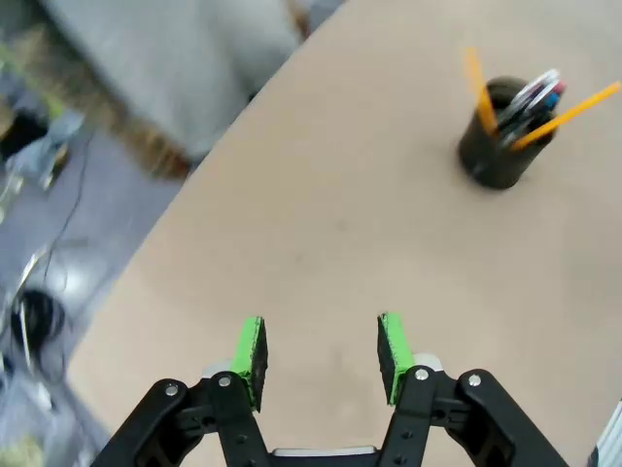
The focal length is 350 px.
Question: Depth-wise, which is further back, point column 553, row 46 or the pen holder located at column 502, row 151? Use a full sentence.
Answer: Between point column 553, row 46 and the pen holder located at column 502, row 151, the more distant from the lens is point column 553, row 46.

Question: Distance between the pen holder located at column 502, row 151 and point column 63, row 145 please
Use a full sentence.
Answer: The straight-line distance between the pen holder located at column 502, row 151 and point column 63, row 145 is 2133 millimetres.

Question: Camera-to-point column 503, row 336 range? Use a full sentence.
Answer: From the viewpoint of this photo, point column 503, row 336 is 310 millimetres away.

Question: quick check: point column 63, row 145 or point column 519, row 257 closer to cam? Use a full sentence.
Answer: Of the two, point column 63, row 145 and point column 519, row 257, the one nearest the camera is point column 519, row 257.

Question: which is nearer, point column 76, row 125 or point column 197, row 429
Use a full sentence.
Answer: In this photo, of point column 76, row 125 and point column 197, row 429, the one closer to the camera is point column 197, row 429.

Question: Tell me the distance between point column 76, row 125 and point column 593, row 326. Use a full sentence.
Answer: In the real scene, point column 76, row 125 and point column 593, row 326 are separated by 2291 millimetres, point to point.

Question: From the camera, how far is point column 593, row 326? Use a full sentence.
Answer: Along the camera's viewing axis, point column 593, row 326 is 293 millimetres out.

